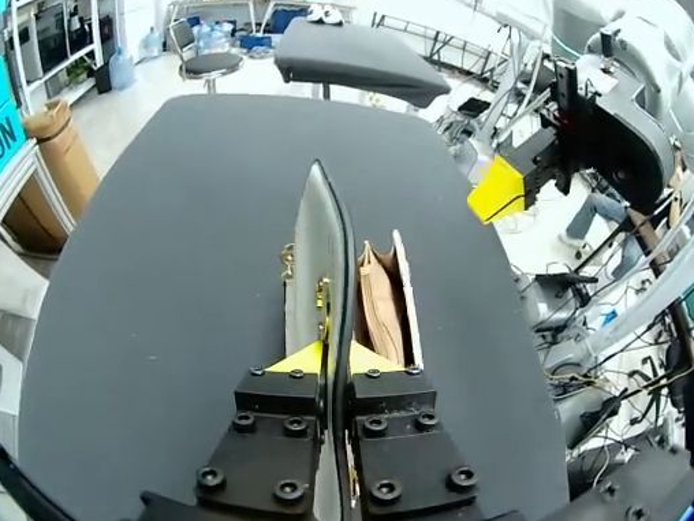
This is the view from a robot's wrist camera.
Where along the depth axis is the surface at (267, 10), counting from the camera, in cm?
308 cm from the camera.
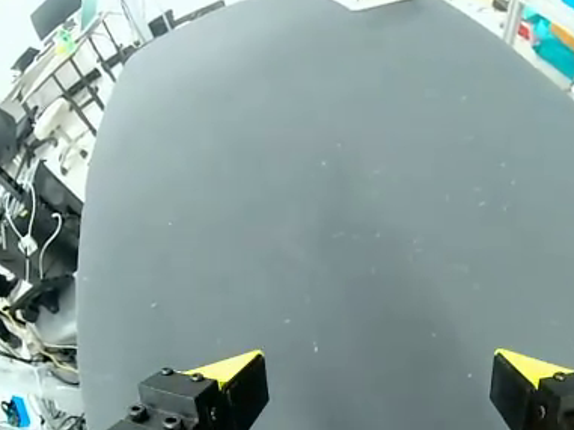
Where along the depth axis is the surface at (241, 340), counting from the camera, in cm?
24 cm from the camera.
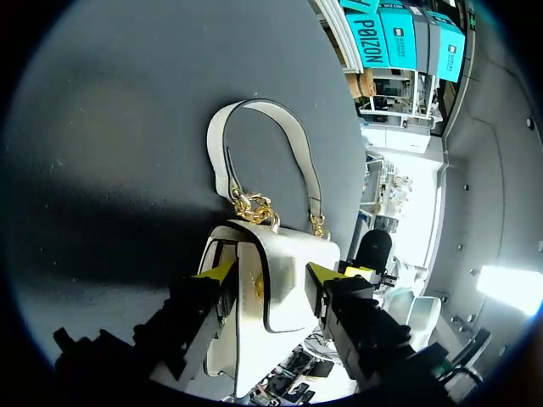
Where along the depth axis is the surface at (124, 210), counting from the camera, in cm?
6 cm from the camera.
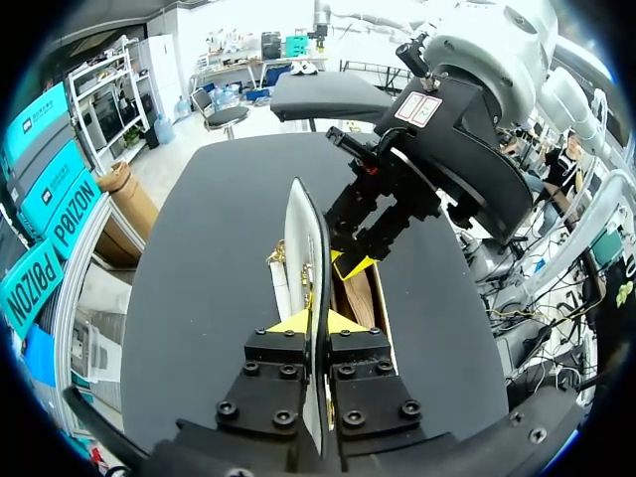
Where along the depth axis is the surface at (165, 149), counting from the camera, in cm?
238 cm from the camera.
